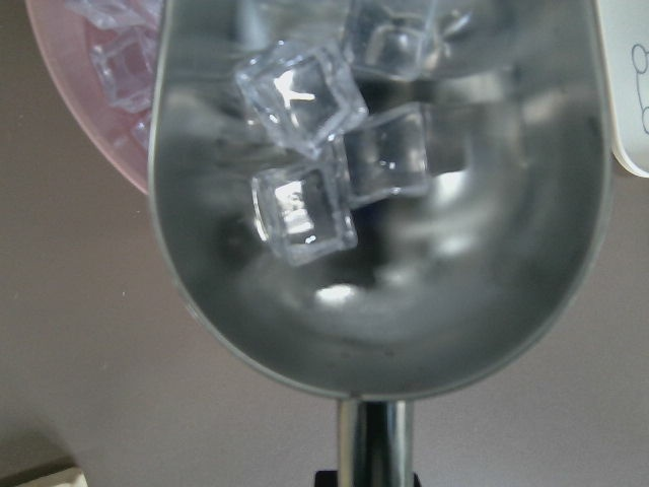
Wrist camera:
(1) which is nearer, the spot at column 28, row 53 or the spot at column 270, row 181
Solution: the spot at column 270, row 181
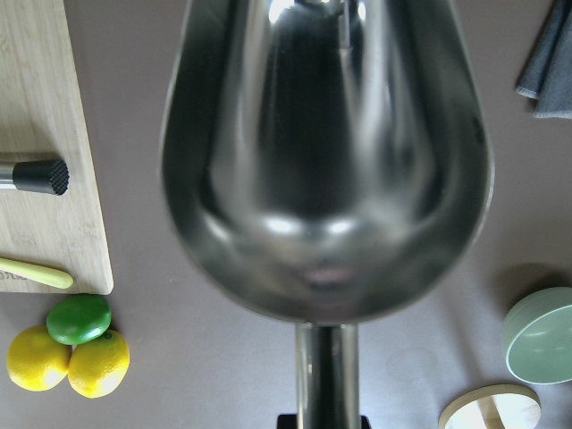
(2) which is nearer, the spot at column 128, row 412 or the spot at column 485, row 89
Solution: the spot at column 485, row 89
